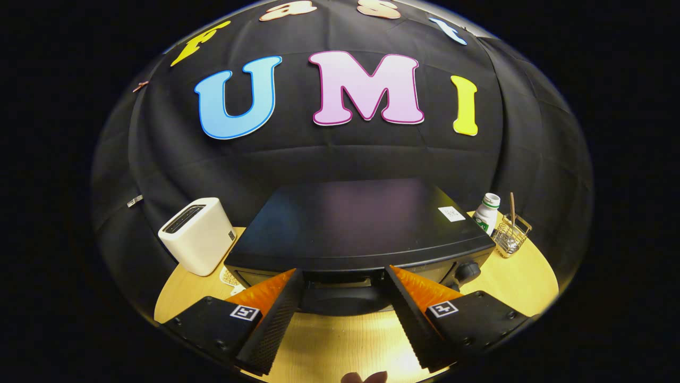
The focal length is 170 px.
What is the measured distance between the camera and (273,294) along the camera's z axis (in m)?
0.09

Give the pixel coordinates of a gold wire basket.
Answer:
[511, 237]

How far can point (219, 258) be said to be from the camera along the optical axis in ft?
1.16

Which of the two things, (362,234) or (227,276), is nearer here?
(362,234)

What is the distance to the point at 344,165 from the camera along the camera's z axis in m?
0.54

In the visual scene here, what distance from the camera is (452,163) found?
1.893 ft

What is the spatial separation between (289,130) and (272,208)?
1.075 ft

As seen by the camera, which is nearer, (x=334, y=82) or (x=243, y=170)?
(x=334, y=82)

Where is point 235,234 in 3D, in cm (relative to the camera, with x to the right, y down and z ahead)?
(-33.4, 12.7, 44.7)

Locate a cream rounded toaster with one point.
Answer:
(196, 235)

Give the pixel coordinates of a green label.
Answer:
[483,225]

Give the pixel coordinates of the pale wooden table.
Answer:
[345,341]

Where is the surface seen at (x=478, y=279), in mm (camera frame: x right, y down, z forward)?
(299, 207, 258)

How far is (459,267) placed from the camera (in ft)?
0.53

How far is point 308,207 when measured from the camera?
254 mm

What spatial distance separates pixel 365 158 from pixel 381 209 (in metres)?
0.34

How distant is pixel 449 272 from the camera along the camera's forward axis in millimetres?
166

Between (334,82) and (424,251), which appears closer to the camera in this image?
(424,251)

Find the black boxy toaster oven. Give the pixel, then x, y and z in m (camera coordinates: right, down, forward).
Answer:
[361,229], at (0.020, 0.041, 0.200)

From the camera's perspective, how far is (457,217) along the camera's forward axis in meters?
0.20

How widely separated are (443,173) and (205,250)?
32.54 inches

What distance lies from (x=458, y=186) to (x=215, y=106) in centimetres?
99.1
